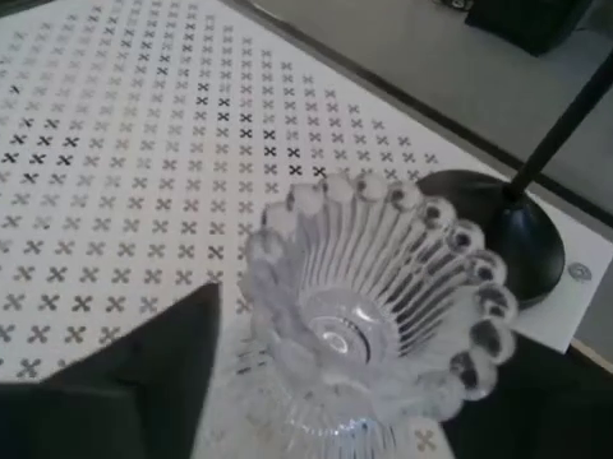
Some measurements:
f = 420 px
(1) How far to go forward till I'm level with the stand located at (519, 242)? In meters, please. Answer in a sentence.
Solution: The approach depth from the fingertips to the stand located at (519, 242) is about 0.045 meters.
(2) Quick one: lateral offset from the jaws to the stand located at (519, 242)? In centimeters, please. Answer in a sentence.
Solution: Compared with the fingertips, the stand located at (519, 242) sits off to the side by 7.8 centimeters to the right.
